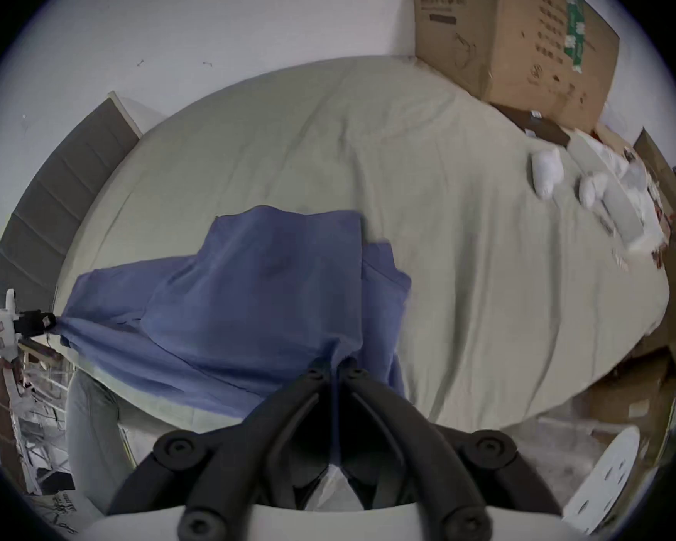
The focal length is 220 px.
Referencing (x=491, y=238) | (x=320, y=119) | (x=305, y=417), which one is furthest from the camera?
(x=320, y=119)

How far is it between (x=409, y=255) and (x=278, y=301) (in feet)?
0.409

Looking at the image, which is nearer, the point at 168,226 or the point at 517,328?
the point at 517,328

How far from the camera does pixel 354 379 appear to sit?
3.20 inches

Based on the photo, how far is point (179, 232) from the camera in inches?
10.26

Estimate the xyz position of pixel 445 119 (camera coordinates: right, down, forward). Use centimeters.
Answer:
(19.5, -27.1, 30.4)

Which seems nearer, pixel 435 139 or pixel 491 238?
pixel 491 238

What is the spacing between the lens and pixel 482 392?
0.136m

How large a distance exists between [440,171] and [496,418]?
27.6 centimetres

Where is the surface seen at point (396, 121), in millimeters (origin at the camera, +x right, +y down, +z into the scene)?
(101, -250, 307)

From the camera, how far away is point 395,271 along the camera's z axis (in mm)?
192

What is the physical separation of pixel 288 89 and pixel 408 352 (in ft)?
2.215

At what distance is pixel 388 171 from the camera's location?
251 mm

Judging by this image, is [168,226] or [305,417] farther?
[168,226]

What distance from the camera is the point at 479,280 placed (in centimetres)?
17.6

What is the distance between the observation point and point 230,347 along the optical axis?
0.525 ft

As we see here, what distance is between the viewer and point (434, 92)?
0.371 metres

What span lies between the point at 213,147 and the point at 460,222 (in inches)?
18.37

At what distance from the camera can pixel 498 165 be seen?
243 mm

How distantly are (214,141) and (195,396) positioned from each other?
1.573 ft

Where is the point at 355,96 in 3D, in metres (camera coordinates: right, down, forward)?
(0.042, -0.379, 0.379)

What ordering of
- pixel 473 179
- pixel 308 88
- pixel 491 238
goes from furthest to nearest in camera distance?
pixel 308 88, pixel 473 179, pixel 491 238

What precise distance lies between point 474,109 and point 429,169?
0.296 meters
